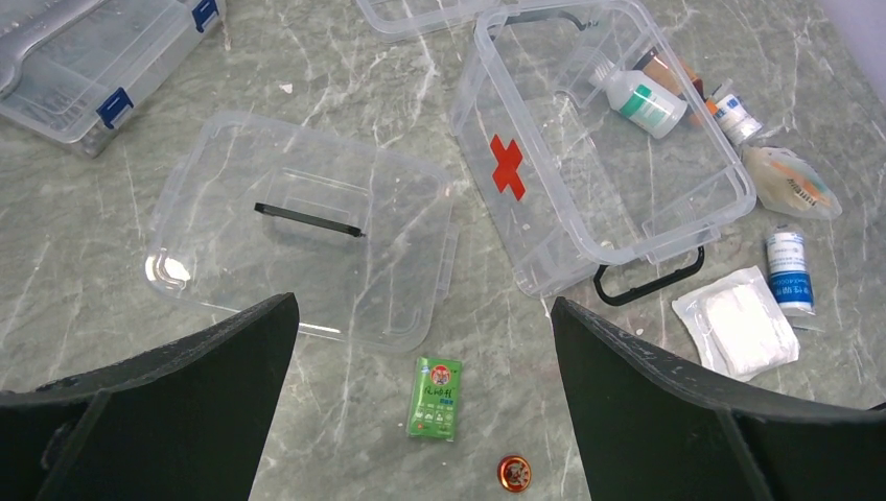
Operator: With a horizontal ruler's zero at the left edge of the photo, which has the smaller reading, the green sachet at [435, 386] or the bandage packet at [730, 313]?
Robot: the green sachet
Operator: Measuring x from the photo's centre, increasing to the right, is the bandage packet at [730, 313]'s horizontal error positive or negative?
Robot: positive
